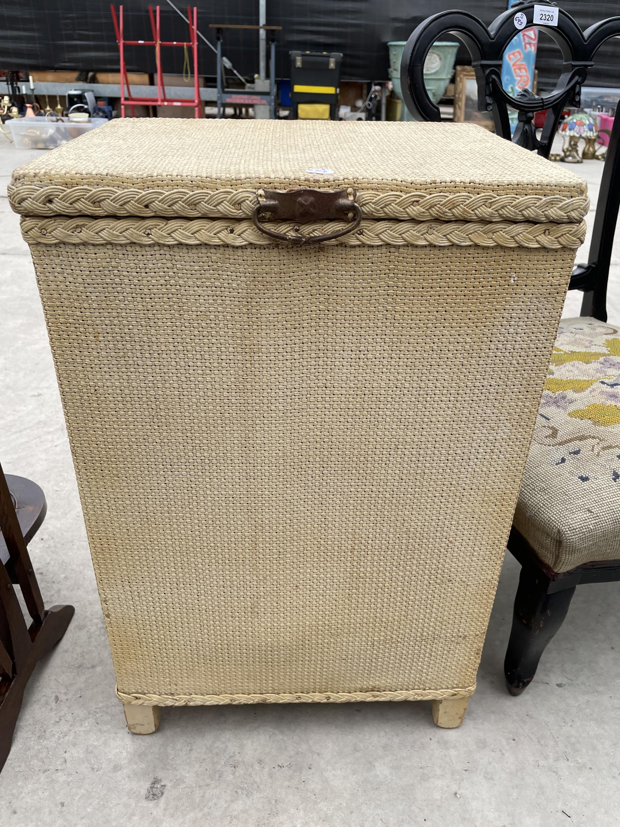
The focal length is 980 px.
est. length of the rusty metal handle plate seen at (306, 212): 0.092 m
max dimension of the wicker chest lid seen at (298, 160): 0.488 m
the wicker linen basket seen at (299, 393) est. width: 0.451 m
